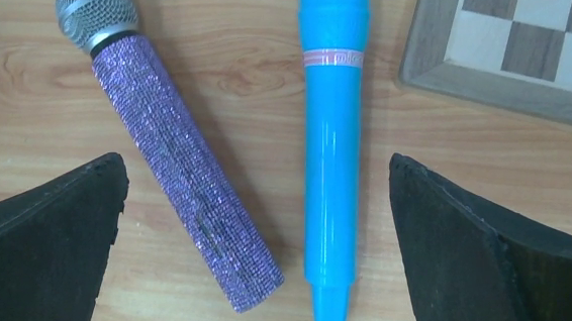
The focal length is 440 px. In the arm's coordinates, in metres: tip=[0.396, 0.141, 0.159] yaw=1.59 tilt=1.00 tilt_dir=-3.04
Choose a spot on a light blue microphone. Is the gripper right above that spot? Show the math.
Light blue microphone: pixel (335, 15)
Where the gripper would land: (290, 163)
Offset right in the picture ≈ 0.032 m
Offset up in the picture ≈ 0.086 m
Picture right, in the arm's axes = (cos(yaw), sin(yaw)) = (cos(1.59), sin(1.59)) = (-0.019, 1.000)
Picture up, in the arm's axes = (-sin(yaw), cos(yaw)) = (-1.000, -0.019)
Move = offset right × picture right + offset up × picture up = 0.032 × (-0.019, 1.000) + 0.086 × (-1.000, -0.019) = (-0.087, 0.030) m
Target = tip + move = (0.396, 0.141) + (-0.087, 0.030) = (0.309, 0.171) m
Length of the move = √((-0.087)² + 0.030²) = 0.092 m
Lined up (within 0.02 m)? 0.092 ≥ 0.02, so no
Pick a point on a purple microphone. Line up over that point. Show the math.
Purple microphone: pixel (96, 12)
Where the gripper would land: (290, 163)
Offset right in the picture ≈ -0.116 m
Offset up in the picture ≈ 0.094 m
Picture right, in the arm's axes = (cos(yaw), sin(yaw)) = (cos(1.59), sin(1.59)) = (-0.019, 1.000)
Picture up, in the arm's axes = (-sin(yaw), cos(yaw)) = (-1.000, -0.019)
Move = offset right × picture right + offset up × picture up = -0.116 × (-0.019, 1.000) + 0.094 × (-1.000, -0.019) = (-0.092, -0.118) m
Target = tip + move = (0.396, 0.141) + (-0.092, -0.118) = (0.304, 0.023) m
Length of the move = √((-0.092)² + (-0.118)²) = 0.150 m
Lined up before moving (within 0.02 m)? 0.150 ≥ 0.02, so no
